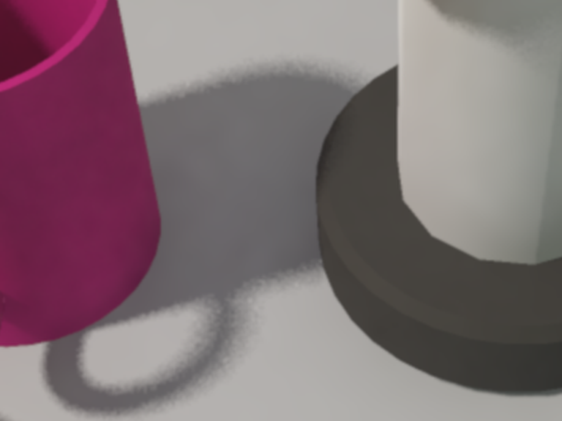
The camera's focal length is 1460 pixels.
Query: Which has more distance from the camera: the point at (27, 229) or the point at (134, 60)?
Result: The point at (134, 60).
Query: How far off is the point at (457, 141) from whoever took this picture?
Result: 41.4 cm.
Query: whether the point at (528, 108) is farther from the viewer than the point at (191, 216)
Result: No.
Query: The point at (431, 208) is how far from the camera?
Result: 44.5 cm.
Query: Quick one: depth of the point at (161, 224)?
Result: 50.9 cm.
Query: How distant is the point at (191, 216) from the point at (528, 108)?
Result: 15.6 cm.
